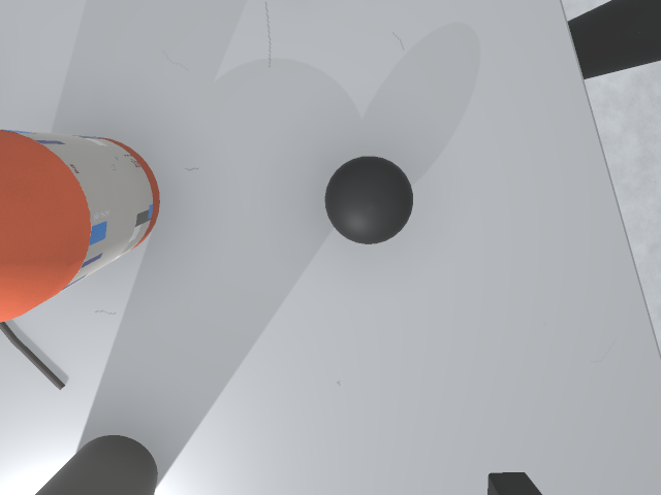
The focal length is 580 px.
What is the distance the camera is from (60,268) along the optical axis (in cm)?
17.9

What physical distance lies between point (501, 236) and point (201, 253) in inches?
6.27

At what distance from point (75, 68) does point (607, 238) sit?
0.289 metres

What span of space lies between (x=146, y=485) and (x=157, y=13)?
23.4cm

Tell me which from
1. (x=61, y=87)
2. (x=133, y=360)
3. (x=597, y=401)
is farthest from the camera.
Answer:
(x=597, y=401)

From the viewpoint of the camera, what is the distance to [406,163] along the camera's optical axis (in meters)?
0.301

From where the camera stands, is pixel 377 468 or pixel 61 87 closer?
pixel 61 87

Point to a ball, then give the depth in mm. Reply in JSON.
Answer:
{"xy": [369, 200], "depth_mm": 260}

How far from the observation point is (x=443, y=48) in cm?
29.3

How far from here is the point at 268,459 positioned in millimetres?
323

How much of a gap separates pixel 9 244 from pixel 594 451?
12.61 inches

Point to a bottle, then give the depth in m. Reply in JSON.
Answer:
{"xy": [66, 211], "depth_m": 0.177}

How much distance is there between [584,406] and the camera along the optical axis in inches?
12.97

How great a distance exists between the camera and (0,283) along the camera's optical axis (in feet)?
0.535

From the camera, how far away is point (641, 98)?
48.20 inches

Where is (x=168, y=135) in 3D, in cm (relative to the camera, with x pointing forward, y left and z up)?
(29.1, 8.1, 5.6)

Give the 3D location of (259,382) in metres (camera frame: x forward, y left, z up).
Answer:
(0.315, 0.039, -0.073)

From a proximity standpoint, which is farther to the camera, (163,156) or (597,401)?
(597,401)

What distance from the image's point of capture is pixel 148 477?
0.299m
